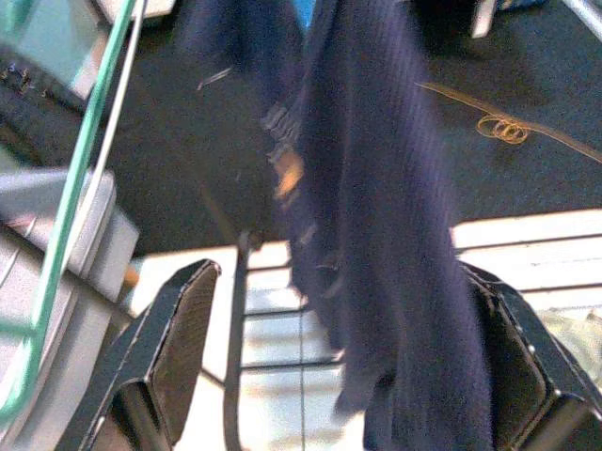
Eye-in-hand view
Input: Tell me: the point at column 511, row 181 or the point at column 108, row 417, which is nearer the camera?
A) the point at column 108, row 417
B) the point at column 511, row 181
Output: A
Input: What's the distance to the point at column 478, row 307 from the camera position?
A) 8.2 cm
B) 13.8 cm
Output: A
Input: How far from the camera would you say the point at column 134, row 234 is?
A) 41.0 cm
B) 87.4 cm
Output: B
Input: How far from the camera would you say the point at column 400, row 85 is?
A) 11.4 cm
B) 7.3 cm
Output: B
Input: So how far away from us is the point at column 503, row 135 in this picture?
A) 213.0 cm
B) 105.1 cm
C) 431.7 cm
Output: B
